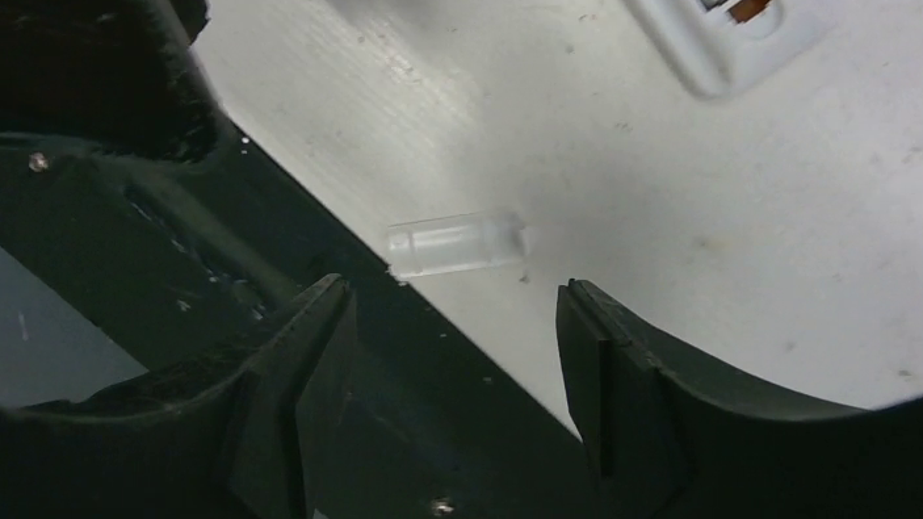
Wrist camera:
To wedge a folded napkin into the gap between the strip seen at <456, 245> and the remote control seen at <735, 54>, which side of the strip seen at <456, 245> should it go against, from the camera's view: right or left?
Right.
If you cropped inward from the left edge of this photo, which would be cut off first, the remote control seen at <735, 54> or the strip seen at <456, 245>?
The strip.
